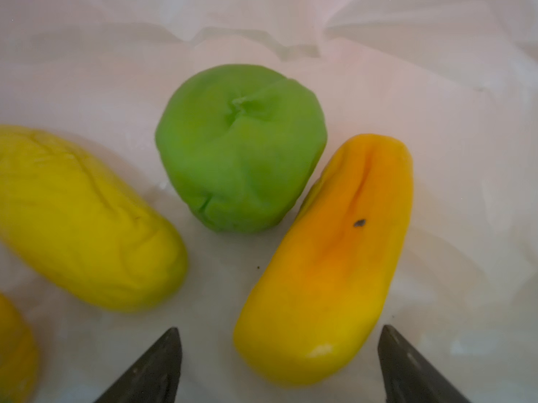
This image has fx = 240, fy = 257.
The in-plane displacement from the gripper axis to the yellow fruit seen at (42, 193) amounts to 0.093 metres left and 0.046 metres up.
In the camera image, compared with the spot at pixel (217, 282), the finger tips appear lower.
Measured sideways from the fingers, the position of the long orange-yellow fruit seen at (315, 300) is 0.015 metres right.
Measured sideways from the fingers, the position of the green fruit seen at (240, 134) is 0.013 metres left.
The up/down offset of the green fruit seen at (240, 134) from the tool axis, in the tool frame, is 0.067 metres up.
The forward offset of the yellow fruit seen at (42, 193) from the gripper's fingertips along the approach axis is 0.028 metres.
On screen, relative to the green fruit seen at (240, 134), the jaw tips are lower.
